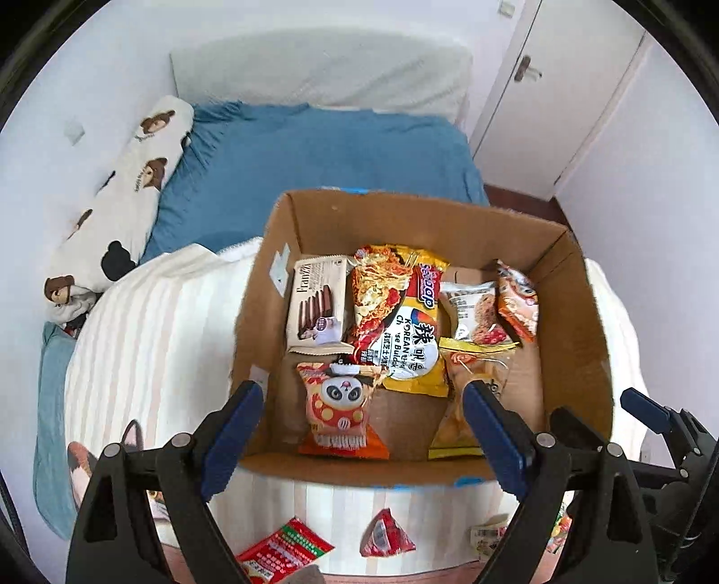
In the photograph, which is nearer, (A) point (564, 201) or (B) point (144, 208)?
(B) point (144, 208)

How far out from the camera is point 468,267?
35.4 centimetres

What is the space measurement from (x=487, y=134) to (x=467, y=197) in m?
0.923

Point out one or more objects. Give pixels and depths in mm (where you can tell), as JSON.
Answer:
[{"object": "red triangular pack", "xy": [386, 537], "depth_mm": 201}, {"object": "bear-print pillow", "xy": [126, 189]}, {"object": "striped blanket", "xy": [157, 337], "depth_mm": 274}, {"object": "blue bed sheet", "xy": [314, 152], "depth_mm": 960}, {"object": "door", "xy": [561, 90]}, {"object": "oat cookie pack", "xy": [472, 314], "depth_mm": 300}]

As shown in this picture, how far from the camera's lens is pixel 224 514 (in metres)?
0.212

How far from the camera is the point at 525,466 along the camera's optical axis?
61mm

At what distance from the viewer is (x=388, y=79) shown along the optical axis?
102.6 cm

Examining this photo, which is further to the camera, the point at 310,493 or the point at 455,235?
the point at 455,235

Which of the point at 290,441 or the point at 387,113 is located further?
the point at 387,113

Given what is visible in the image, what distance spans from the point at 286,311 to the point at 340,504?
22.5cm

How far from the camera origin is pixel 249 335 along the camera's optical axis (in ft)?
0.744

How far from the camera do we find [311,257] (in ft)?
1.152

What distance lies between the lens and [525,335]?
0.280 metres

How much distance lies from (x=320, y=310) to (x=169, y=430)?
23.1 centimetres

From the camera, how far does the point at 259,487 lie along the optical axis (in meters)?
0.233

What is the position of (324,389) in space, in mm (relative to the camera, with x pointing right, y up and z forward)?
(-33, -75, 234)

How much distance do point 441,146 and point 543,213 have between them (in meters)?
1.215

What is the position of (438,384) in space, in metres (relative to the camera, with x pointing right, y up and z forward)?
(0.079, -0.082, 0.266)
